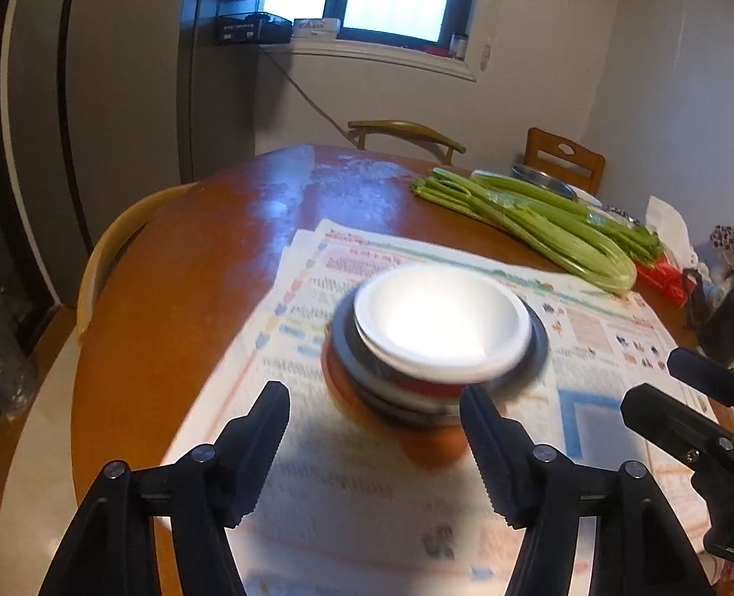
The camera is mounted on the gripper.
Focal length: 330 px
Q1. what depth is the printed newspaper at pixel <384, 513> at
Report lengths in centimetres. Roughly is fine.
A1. 17

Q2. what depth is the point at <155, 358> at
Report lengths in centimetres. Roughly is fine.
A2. 23

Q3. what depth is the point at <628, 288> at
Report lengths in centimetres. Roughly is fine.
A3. 39

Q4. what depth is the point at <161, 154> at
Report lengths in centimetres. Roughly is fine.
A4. 70

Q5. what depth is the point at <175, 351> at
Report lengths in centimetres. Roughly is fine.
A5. 24

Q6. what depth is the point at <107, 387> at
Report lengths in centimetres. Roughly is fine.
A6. 19

